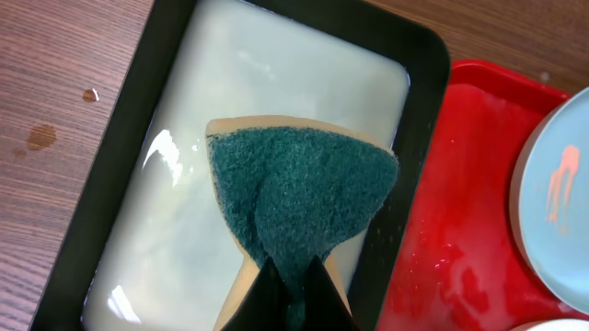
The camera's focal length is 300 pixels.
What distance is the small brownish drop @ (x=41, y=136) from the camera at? The small brownish drop @ (x=41, y=136) sits about 20.0 centimetres away.
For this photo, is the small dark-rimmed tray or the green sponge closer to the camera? Looks like the green sponge.
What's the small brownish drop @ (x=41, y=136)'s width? That'd be about 1.9 centimetres.
